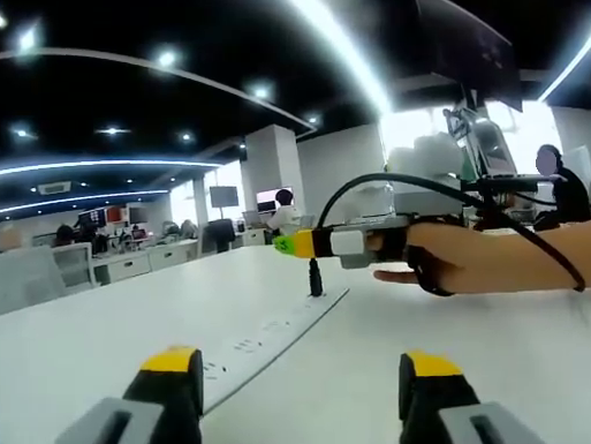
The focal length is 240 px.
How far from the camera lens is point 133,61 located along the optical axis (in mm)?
1586

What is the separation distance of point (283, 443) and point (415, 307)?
0.187 metres

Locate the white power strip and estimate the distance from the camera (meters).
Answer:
[275, 333], 0.211 meters

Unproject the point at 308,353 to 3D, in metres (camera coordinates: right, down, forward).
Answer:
(0.010, 0.103, 0.172)

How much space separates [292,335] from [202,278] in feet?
1.155

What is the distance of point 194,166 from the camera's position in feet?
17.959

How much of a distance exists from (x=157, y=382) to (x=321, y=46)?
3.188m

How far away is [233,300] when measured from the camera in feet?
1.075

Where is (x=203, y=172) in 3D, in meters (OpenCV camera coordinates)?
(-2.278, -1.250, 5.660)

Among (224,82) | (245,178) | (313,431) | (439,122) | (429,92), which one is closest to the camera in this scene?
(313,431)

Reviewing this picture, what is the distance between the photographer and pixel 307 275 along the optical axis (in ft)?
1.388

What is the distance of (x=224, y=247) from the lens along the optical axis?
2.252 metres

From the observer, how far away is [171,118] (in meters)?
3.431

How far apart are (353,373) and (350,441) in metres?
0.059

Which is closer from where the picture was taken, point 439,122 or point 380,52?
point 380,52

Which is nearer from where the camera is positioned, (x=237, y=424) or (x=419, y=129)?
(x=237, y=424)

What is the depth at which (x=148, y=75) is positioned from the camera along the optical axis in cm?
222.0

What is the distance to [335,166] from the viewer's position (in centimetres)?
521.1

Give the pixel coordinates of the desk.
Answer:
[509,355]
